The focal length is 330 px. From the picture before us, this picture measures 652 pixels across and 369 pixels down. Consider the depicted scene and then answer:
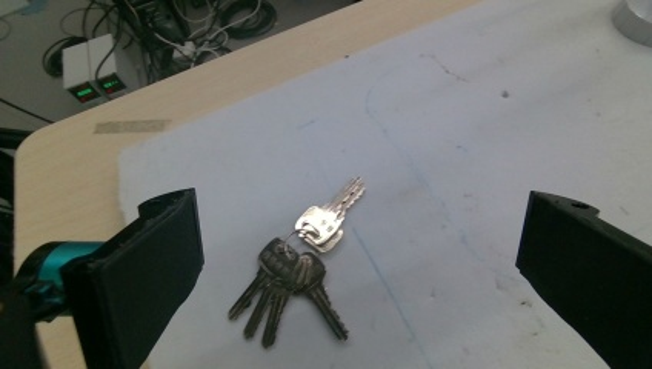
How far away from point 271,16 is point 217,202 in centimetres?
127.5

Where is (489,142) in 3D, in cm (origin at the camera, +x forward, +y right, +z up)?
(22.3, 10.9, 2.8)

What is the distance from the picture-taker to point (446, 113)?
0.777 ft

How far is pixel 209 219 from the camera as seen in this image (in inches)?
8.47

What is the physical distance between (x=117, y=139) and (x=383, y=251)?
0.24 meters

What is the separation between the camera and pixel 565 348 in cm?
16.5

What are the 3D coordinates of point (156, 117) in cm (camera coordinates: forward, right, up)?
(28.6, -14.6, 5.7)

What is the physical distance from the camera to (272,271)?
0.19m

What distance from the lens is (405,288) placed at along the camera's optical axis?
0.606 feet

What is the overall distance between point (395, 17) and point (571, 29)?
140 mm

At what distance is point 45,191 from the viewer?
26.4 cm

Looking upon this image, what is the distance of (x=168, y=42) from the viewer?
1199 mm

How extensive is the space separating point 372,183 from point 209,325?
127mm

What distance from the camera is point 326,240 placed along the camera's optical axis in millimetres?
201

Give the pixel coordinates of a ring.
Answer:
[300, 257]

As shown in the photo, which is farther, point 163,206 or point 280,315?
point 280,315

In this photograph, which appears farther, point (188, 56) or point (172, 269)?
point (188, 56)

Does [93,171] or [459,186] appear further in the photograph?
[93,171]
